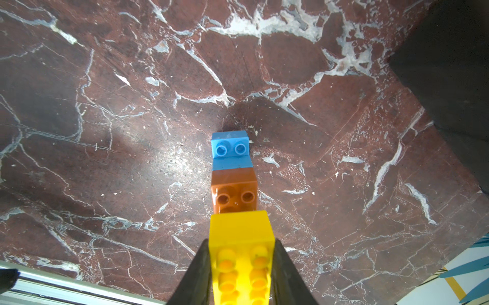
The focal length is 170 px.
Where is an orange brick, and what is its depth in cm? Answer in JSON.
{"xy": [235, 183], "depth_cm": 11.4}
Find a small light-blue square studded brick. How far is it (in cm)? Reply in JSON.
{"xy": [230, 143], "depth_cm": 14.3}
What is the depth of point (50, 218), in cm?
21.8
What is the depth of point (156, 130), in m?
0.192
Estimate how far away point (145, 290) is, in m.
0.284
